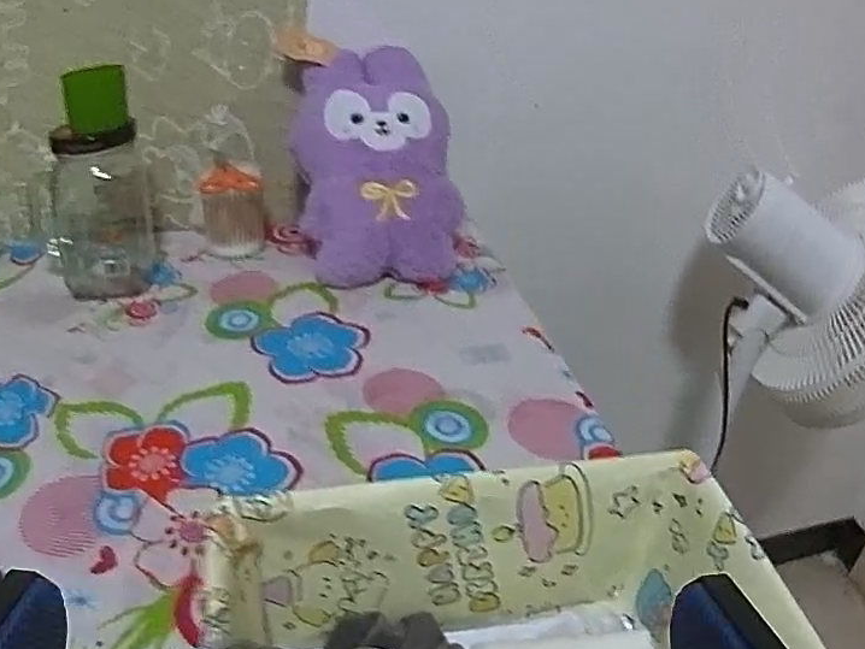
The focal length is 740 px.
[request] Which edge of the image, right or left, should be trimmed inward to remove the purple plush bunny while keeping the green lid?
[reply] Right.
[request] Trimming the image from the bottom edge upward, which of the green lid or the white fan stays visible longer?
[reply] The green lid.
[request] Measuring distance in pixels from the image's bottom edge, which of the white fan or the green lid is farther?
[reply] The green lid.
[request] Compared with panning right, does panning the camera left carry less or more chance of the white fan blocking the middle of the view?
[reply] Less.
[request] Exchanging the green lid with the purple plush bunny, does the green lid travel toward the image's left or right side?
[reply] Right.
[request] Hooking the white fan and towing it rightward across the picture would take it which way, toward the centre or away from the centre?
[reply] Away from the centre.
